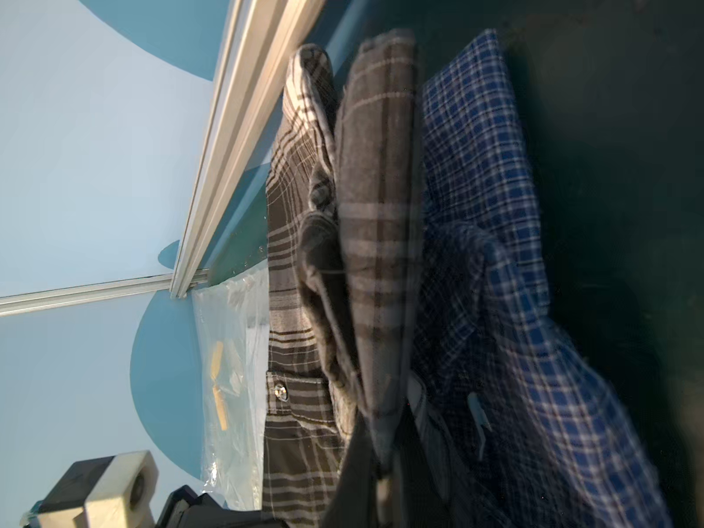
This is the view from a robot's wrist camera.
Prompt: What depth would a depth sensor at the camera report for pixel x=247, y=46? Roughly is fine.
Response: 6 inches

Prompt: Compare the depth of pixel x=187, y=365 and pixel x=695, y=415; which is closer to the camera?
Response: pixel x=695, y=415

Prompt: What's the depth to pixel x=48, y=64? Roughly is fine.
Response: 8 inches

Prompt: Is pixel x=46, y=440 more than 70 inches from where the picture was taken?
Response: no

Prompt: What's the camera's distance to pixel x=203, y=477? Roughly is fine.
Response: 33 inches

Prompt: How far from the camera would you say pixel x=173, y=98 is? Roughly is fine.
Response: 10 inches

Prompt: how far away is pixel x=46, y=440 from pixel x=173, y=98
Roughly is fine.
Response: 34 inches

